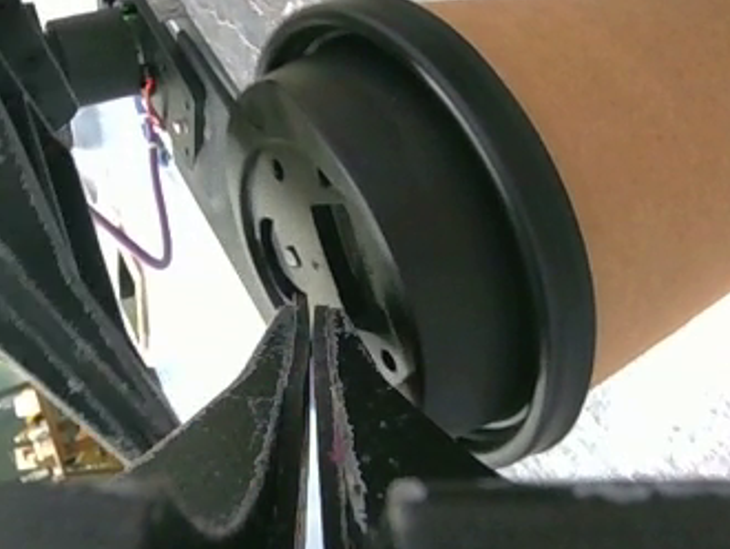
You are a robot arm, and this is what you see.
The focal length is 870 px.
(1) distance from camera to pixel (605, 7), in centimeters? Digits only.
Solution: 15.3
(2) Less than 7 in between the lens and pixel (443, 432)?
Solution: yes
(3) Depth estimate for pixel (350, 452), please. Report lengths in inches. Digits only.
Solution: 3.5
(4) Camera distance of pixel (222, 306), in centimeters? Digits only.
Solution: 63.9
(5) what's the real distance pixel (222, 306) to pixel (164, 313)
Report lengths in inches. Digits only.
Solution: 8.3
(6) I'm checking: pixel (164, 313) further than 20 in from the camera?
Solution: yes
